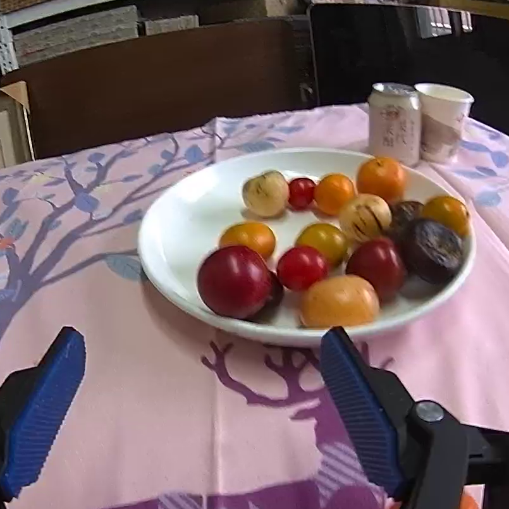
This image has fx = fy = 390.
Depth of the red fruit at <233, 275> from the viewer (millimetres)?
Roughly 196 mm.
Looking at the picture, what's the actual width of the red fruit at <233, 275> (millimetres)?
That'd be about 39 mm.
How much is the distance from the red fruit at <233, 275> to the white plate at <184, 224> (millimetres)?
My estimate is 138 mm.
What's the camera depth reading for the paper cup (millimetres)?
About 356 mm from the camera.
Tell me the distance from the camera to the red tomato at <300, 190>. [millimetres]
Its depth is about 332 mm.
